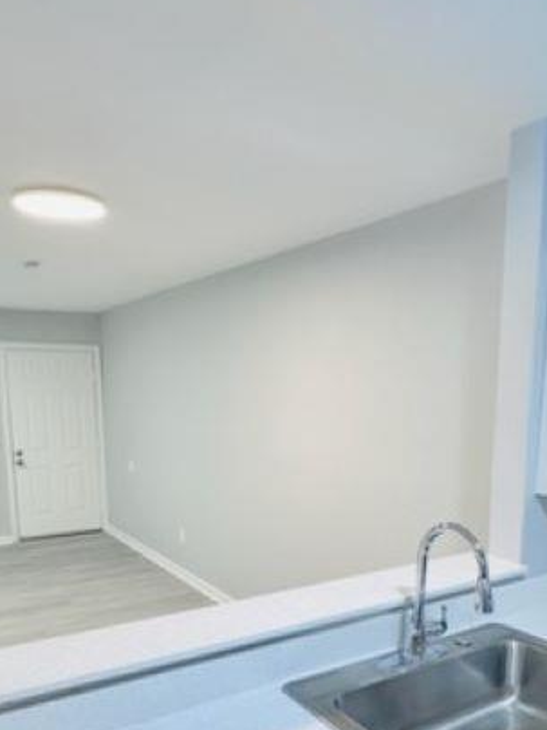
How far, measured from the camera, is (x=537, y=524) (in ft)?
6.67

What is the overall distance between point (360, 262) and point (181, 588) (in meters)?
2.99

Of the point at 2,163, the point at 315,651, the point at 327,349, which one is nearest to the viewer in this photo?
the point at 315,651

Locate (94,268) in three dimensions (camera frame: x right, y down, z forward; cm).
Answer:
(-113, -56, 431)

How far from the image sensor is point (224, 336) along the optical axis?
4.52 metres

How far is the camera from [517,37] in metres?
1.60

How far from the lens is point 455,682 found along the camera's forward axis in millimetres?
1641

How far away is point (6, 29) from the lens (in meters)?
1.57

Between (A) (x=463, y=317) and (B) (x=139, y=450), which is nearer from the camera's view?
(A) (x=463, y=317)

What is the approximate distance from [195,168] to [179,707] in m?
1.82

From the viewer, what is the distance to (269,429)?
4053mm

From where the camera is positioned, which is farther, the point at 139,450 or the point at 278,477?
the point at 139,450

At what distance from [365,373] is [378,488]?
0.57 meters

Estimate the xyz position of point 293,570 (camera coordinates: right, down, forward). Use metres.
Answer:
(0.12, 1.26, 3.81)

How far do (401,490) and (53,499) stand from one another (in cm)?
454

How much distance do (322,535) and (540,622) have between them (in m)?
1.80

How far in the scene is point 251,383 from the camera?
4.22m

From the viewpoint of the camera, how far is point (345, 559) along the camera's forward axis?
3.39 meters

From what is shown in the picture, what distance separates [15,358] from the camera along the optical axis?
633cm

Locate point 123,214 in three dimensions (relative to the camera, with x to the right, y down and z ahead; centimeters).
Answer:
(-66, -62, 304)

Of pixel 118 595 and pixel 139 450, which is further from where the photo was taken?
pixel 139 450

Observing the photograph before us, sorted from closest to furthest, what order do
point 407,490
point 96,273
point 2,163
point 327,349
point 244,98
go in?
point 244,98 → point 2,163 → point 407,490 → point 327,349 → point 96,273

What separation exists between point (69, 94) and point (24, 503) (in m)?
5.27
